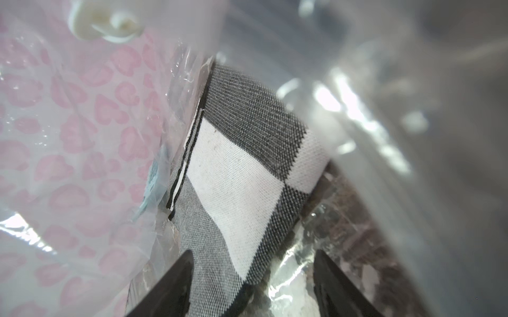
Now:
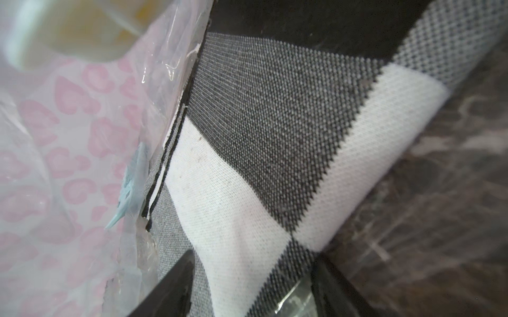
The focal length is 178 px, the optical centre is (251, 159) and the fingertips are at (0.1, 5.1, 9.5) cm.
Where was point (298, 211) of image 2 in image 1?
[288, 164]
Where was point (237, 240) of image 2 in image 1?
[247, 200]
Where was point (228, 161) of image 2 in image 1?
[237, 143]
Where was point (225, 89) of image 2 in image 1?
[233, 90]
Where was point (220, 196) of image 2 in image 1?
[232, 172]
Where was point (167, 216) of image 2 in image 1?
[189, 201]
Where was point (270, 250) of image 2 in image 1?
[270, 197]
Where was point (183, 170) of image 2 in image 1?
[202, 160]
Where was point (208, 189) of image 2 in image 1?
[222, 168]
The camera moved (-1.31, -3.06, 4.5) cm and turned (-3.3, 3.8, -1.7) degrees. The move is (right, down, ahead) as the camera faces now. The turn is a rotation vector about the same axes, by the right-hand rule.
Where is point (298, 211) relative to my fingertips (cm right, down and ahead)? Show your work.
Same point in image 1: (288, 164)
Lens distortion: small
Corrected for the turn = (288, 164) rotated by (3.3, -3.8, 1.7) degrees = (276, 155)
Shift in y = 155 − 211 = -56 px
Pixels from centre = 155 − 159 = -4 px
Depth = (focal length × move down − pixels from centre × move ahead) / shift = (178 × (-3.06) − (-4) × 4.5) / (-56) = (-544.68 − (-18)) / (-56) = -526.68 / (-56) = 9.4 cm
Right of the camera = (x − centre x) × depth / focal length = (298 − 251) × 9.4 / 178 = 2.5 cm
Down from the camera = (y − centre y) × depth / focal length = (211 − 159) × 9.4 / 178 = 2.7 cm
From the fingertips = (right, down, depth) − fingertips = (2.5, 2.7, 9.4) − (0.1, 5.1, 9.5) = (2.4, -2.4, -0.1) cm
Between the fingers? no
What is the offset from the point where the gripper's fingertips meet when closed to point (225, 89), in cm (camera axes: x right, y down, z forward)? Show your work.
Same point in image 1: (233, 90)
Lens distortion: small, but non-square pixels can throw off triangulation
Depth by eye ≈ 14.9 cm
Right of the camera ≈ -2.2 cm
Down from the camera ≈ -5.5 cm
From the fingertips = (right, down, depth) − fingertips = (-2.2, -5.5, 14.9) − (0.1, 5.1, 9.5) = (-2.3, -10.6, 5.4) cm
Between the fingers? no
